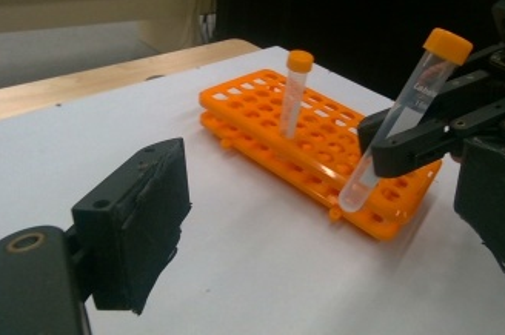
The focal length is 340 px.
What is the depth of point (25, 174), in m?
0.287
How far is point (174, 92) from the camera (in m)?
0.441
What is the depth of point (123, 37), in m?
2.187
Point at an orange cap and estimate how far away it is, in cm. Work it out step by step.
Pixel: (445, 45)
Endpoints: (430, 37), (467, 55)
Size in pixels = sqrt((467 - 430)**2 + (55 - 37)**2) = 41 px
True size ~ 2.0 cm
Distance from the camera = focal length * true size / size in pixels = 340 * 2.0 / 41 = 16.6 cm
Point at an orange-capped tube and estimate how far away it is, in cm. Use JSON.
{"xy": [300, 59], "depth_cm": 27.1}
